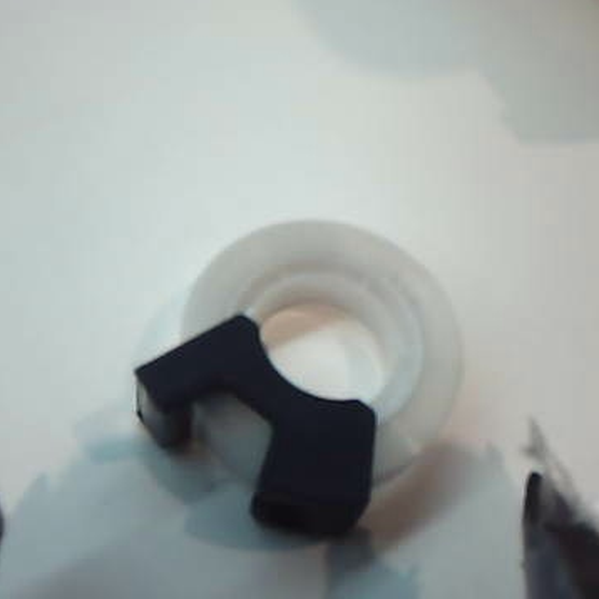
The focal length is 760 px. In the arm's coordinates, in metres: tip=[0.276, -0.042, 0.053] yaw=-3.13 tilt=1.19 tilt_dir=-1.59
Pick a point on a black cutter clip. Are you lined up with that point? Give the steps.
Black cutter clip: pixel (322, 445)
Where the gripper would land, going straight down: (255, 565)
Offset right in the image ≈ 0.009 m
Offset up in the image ≈ 0.014 m
Image right, in the arm's axes = (cos(yaw), sin(yaw)) = (cos(-3.13), sin(-3.13)) = (-1.000, -0.012)
Image up, in the arm's axes = (-sin(yaw), cos(yaw)) = (0.012, -1.000)
Move = offset right · image right + offset up · image up = 0.009 · (-1.000, -0.012) + 0.014 · (0.012, -1.000) = (-0.009, -0.014) m
Goal = tip + move = (0.276, -0.042) + (-0.009, -0.014) = (0.267, -0.056) m
Length of the move = √((-0.009)² + (-0.014)²) = 0.017 m
Lined up (within 0.02 m)? 0.017 < 0.02, so yes
